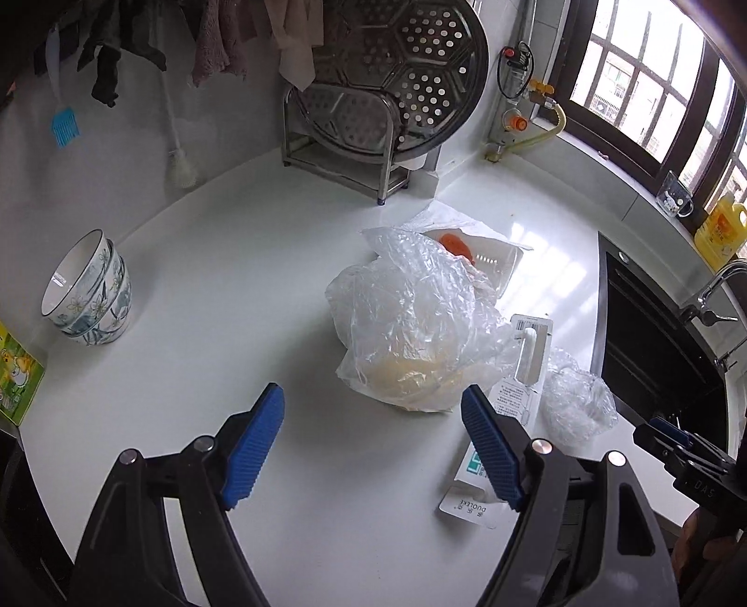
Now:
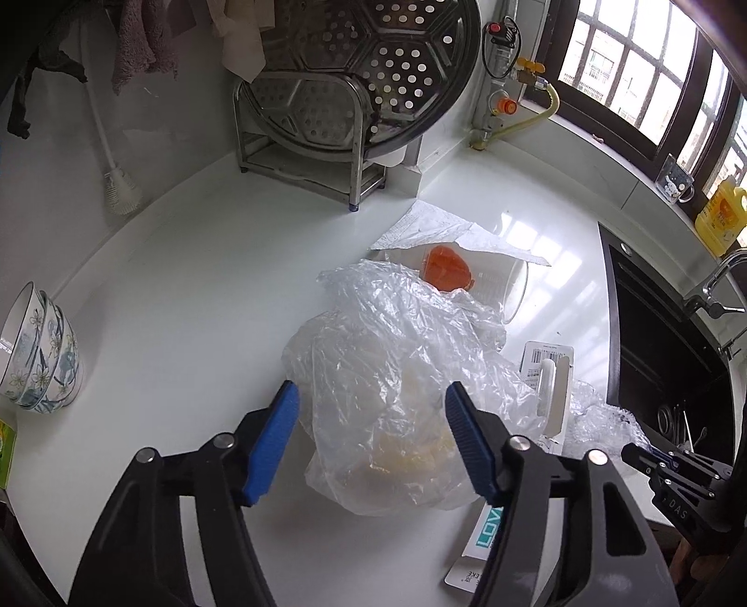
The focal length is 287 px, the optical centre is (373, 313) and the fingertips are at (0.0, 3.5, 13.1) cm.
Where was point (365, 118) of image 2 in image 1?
[395, 129]
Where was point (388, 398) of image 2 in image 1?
[404, 305]
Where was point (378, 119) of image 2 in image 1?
[405, 131]
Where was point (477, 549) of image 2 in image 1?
[467, 475]
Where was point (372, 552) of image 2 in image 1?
[379, 468]
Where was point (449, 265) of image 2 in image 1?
[455, 249]
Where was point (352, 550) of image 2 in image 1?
[361, 464]
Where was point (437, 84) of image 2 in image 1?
[453, 105]
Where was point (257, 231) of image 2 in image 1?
[299, 214]
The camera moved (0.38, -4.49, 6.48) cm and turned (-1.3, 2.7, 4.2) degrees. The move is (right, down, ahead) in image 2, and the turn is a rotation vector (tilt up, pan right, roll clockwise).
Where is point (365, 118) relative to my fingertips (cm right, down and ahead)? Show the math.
In image 1: (395, 129)
Lens distortion: too large to triangulate
Depth by eye ≈ 25.0 cm
Right of the camera ≈ -0.8 cm
Down from the camera ≈ -20.4 cm
From the fingertips = (right, down, depth) − fingertips = (-0.8, -20.4, 25.0) − (0.0, 3.5, 13.1) = (-0.8, -23.9, 11.9) cm
Is that point where the fingertips would close? no
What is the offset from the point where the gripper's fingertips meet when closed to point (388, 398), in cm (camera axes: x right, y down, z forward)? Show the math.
In image 1: (404, 305)
Lens distortion: small
With the camera's turn undone = (404, 305) rotated by (1.3, -2.7, -4.2) degrees = (390, 297)
Parallax in y = 297 − 398 = -101 px
Pixels from centre = 297 − 313 = -16 px
Depth = (focal length × move down − pixels from centre × move ahead) / parallax = (287 × (-4.49) − (-16) × 6.48) / (-101) = (-1288.63 − (-103.68)) / (-101) = -1184.95 / (-101) = 11.7 cm
Right of the camera = (x − centre x) × depth / focal length = (388 − 373) × 11.7 / 287 = 0.6 cm
Down from the camera = (y − centre y) × depth / focal length = (398 − 313) × 11.7 / 287 = 3.5 cm
From the fingertips = (right, down, depth) − fingertips = (0.6, 3.5, 11.7) − (0.0, 3.5, 13.1) = (0.6, 0.0, -1.4) cm
Is that point where the fingertips would close? yes
